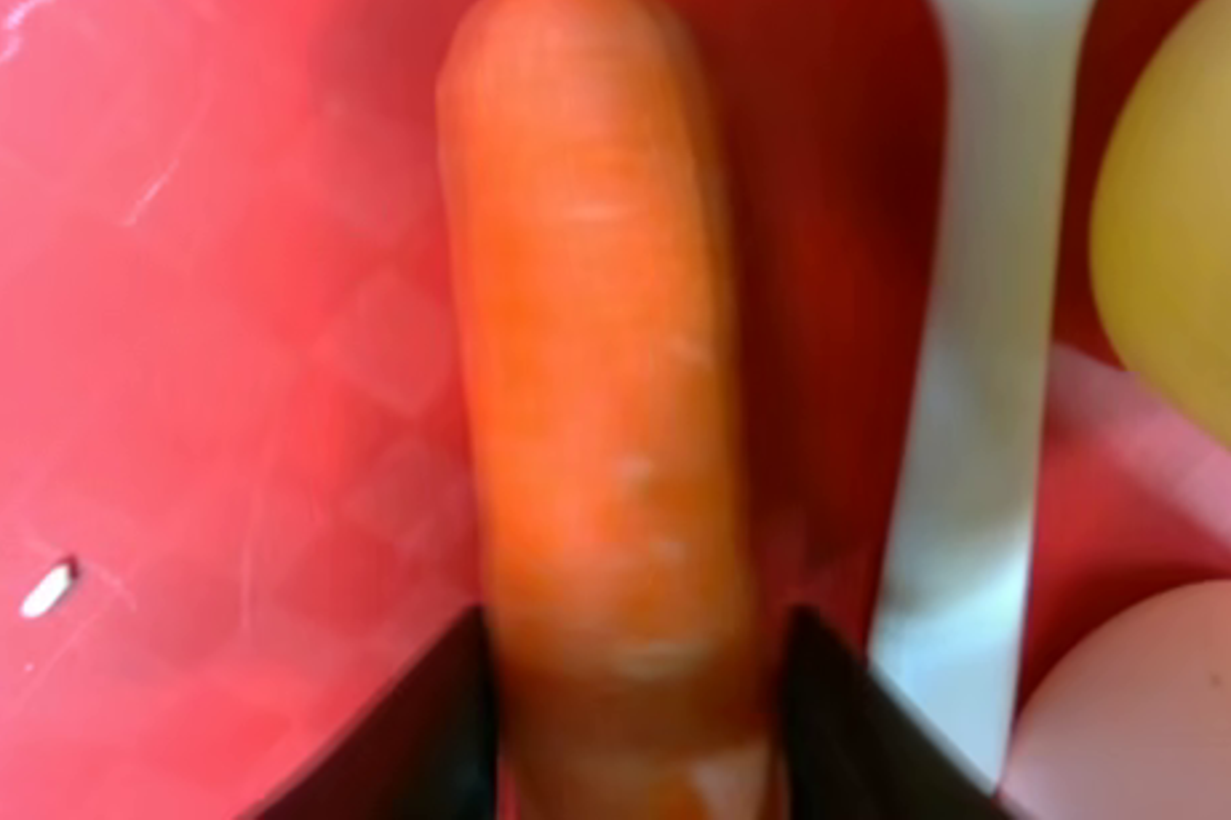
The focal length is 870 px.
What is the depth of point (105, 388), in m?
0.081
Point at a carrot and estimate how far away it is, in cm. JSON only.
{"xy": [580, 169], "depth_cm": 7.3}
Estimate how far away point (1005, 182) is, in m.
0.090
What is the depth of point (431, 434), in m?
0.090
